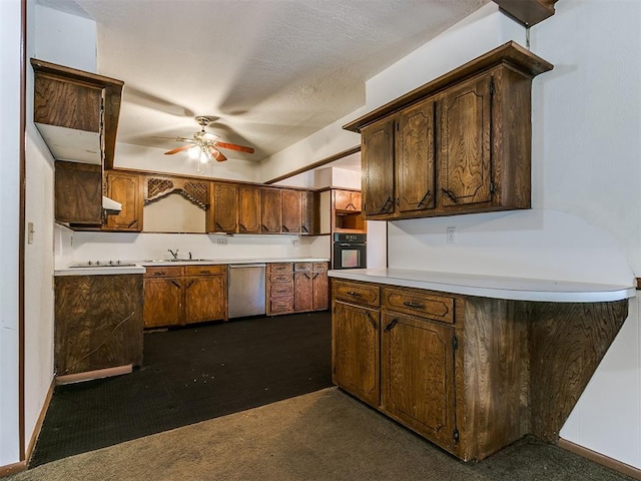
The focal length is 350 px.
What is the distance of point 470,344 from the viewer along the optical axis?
5.74 ft

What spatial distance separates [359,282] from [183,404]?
59.2 inches

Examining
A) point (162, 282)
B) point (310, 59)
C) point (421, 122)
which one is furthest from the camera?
point (162, 282)

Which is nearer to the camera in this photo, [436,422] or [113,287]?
[436,422]

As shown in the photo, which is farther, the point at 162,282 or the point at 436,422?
the point at 162,282

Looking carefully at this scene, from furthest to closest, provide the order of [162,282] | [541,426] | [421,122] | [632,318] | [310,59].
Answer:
[162,282], [310,59], [421,122], [541,426], [632,318]

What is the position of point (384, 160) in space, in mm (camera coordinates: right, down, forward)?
(492, -615, 2680)

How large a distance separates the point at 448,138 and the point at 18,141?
2.36 m

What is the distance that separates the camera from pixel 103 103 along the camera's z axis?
234 cm

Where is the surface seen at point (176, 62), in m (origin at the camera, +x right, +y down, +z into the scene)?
(-1.17, -1.45, 2.83)

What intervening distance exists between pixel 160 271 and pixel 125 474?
10.8 ft

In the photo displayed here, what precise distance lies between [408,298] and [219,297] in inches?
143

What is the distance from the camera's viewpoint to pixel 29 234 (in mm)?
1890

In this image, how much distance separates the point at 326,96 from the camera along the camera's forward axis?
347 cm

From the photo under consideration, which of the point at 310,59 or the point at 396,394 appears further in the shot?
the point at 310,59

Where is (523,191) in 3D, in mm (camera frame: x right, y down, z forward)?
(1168, -280, 1996)

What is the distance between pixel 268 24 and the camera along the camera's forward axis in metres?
2.35

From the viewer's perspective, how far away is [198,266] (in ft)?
16.1

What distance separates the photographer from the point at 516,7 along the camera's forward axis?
192 cm

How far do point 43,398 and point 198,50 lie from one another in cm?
268

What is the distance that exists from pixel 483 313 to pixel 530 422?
2.64 ft

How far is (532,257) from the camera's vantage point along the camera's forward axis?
2021mm

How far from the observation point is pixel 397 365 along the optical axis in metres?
2.11
